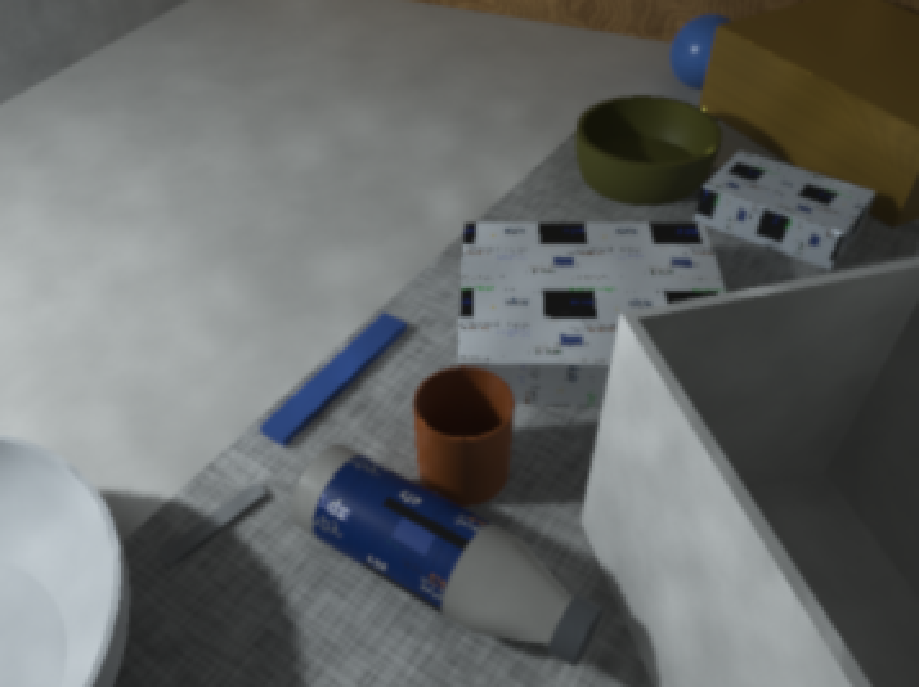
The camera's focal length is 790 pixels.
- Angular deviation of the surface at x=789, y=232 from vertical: 1°
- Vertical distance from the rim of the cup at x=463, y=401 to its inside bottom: 2.2 inches
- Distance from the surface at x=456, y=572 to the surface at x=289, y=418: 6.8 inches
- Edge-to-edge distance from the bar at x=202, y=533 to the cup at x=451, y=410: 3.5 inches
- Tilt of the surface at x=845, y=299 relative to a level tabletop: 90°
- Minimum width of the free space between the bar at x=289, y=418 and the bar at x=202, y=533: 1.3 inches
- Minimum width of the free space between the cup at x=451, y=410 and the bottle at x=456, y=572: 0.6 inches
